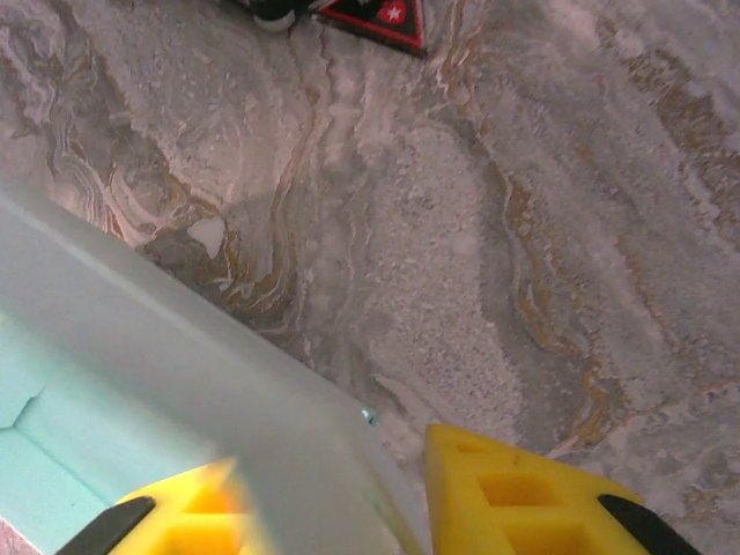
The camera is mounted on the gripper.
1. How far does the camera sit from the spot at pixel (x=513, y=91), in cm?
22.8
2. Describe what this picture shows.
Yellow gripper fingers hold a pale, blue-green-lined item over a grey and brown marbled surface, with part of a red-and-black object with a star at the top edge.
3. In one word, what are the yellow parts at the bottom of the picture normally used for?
Gripping
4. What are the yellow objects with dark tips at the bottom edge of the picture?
The gripper's fingers
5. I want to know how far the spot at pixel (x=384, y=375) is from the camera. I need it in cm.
20.5
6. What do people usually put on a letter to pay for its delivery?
A postage stamp
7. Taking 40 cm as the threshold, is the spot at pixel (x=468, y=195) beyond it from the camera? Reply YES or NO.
NO
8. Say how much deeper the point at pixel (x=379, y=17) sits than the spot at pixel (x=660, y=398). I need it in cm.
4.6
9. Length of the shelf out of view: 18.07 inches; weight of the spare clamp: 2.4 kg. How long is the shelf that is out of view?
The shelf is 18.07 inches long.
